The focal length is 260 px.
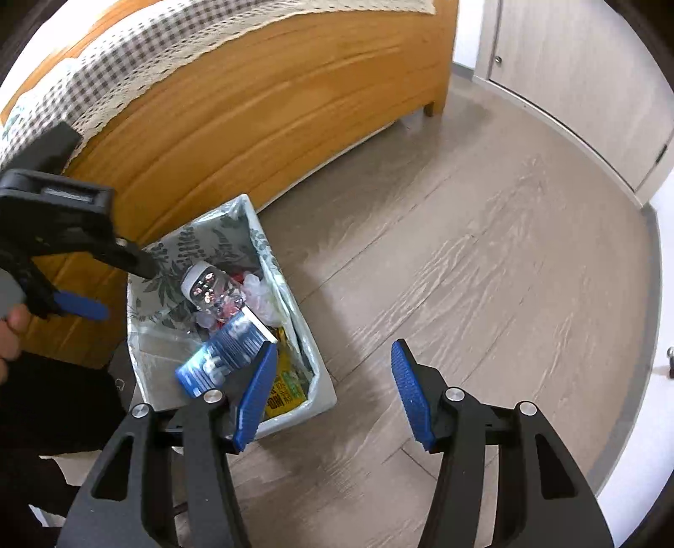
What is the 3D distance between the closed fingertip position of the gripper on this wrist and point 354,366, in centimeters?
29.8

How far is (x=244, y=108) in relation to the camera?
0.29 metres

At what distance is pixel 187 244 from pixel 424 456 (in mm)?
491

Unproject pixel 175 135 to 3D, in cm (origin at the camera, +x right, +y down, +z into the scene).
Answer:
(-20.5, -18.3, 24.6)

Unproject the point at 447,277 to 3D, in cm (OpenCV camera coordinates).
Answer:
(20.4, -0.3, 44.7)

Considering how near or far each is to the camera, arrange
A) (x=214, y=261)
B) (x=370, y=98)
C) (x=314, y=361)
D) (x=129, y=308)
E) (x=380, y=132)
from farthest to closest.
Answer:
(x=380, y=132) → (x=370, y=98) → (x=214, y=261) → (x=129, y=308) → (x=314, y=361)

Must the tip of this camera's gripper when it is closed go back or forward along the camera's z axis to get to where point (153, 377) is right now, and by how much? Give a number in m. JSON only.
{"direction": "forward", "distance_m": 0.120}

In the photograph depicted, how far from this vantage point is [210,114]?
261 mm

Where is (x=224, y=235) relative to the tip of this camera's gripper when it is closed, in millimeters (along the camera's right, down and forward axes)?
(-159, -98, 206)

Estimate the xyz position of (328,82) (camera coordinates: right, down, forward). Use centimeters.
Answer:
(-1.4, -32.9, 34.5)

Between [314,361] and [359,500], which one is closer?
[314,361]

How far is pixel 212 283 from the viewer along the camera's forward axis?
365 mm

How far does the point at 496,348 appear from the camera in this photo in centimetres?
38.2

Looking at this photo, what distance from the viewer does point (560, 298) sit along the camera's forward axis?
391 mm

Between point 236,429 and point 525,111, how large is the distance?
1234mm

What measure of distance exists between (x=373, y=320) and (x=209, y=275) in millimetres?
275

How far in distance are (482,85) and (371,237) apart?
3.175ft

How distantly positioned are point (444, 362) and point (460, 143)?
0.58m

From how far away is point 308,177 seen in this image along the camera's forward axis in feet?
1.89

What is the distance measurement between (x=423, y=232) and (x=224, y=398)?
0.48m

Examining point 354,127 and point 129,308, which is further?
point 354,127

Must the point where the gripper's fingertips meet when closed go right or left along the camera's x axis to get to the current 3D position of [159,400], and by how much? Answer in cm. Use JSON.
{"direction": "left", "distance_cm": 21.6}

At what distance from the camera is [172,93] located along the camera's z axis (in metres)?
0.20

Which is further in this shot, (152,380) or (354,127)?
(354,127)

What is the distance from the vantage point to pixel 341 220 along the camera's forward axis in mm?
519

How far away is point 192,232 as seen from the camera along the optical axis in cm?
31.7

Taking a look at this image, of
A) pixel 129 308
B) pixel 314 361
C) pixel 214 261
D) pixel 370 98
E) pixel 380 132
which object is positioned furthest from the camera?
pixel 380 132
